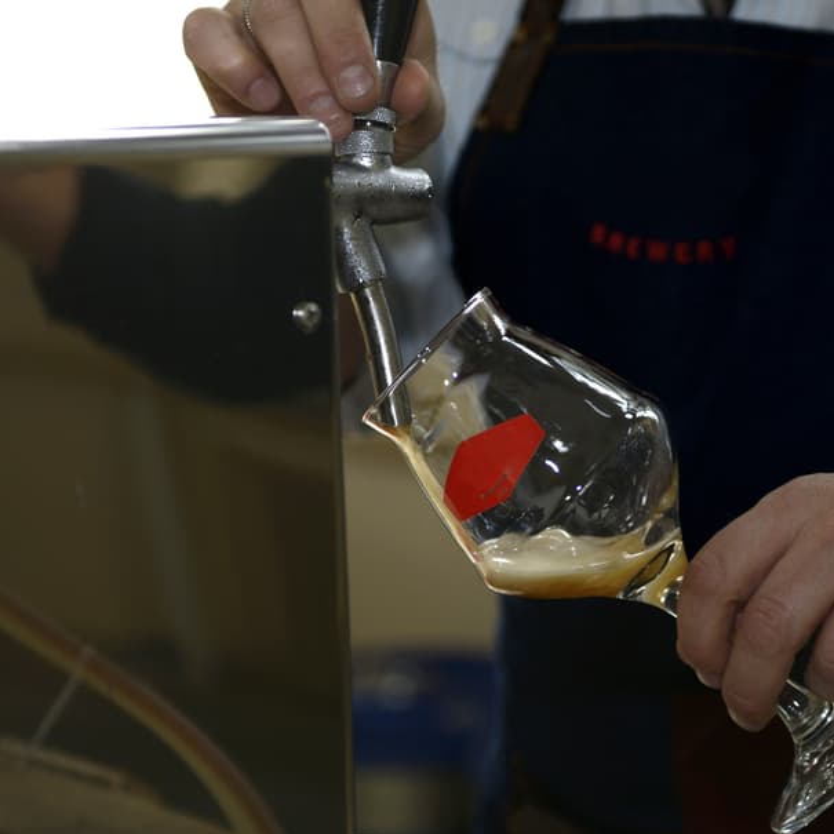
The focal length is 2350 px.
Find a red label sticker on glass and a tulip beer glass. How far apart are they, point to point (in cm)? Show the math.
Red label sticker on glass: pixel (490, 466), depth ≈ 64.4 cm
Tulip beer glass: pixel (587, 506), depth ≈ 65.7 cm
Gap across the image ≈ 2.9 cm
Depth gap = 65.7 − 64.4 = 1.3 cm
Distance = √(gap across the image² + depth gap²) = √(2.9² + 1.3²) = 3.2 cm
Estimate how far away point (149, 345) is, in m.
0.612
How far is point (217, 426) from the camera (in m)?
0.618
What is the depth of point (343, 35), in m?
0.706
